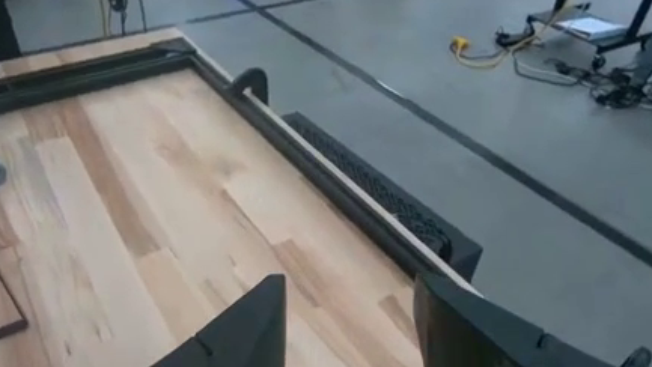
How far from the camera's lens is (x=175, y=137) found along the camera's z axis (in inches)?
26.13

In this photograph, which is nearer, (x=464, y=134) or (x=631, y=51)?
(x=464, y=134)

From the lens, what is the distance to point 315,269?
0.495 meters

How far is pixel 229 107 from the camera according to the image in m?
0.732

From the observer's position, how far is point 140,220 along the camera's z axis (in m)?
0.533

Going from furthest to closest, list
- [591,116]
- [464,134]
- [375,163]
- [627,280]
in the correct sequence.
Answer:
[591,116]
[464,134]
[375,163]
[627,280]

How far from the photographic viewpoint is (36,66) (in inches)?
30.56

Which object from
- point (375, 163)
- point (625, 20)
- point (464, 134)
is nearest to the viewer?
point (375, 163)

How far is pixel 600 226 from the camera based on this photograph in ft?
6.406

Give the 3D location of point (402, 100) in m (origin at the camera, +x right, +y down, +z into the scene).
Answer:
(0.404, -0.441, 2.641)

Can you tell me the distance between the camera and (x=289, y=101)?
8.426 feet

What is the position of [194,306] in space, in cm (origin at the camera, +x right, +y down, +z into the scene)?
(-12.3, 11.5, 44.9)

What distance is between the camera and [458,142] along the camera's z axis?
2363mm

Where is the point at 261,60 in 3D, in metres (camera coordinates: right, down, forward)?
(-0.387, -0.724, 2.918)

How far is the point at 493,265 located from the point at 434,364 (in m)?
1.774

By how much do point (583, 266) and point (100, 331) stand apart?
1.765 metres

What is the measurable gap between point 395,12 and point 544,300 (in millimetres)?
2571

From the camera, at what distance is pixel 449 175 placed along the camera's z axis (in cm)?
215.7

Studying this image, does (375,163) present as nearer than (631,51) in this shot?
Yes

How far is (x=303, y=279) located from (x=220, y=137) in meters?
0.274

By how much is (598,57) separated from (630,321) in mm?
2015

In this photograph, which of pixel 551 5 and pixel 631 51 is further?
pixel 551 5

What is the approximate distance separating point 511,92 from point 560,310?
151.4 centimetres
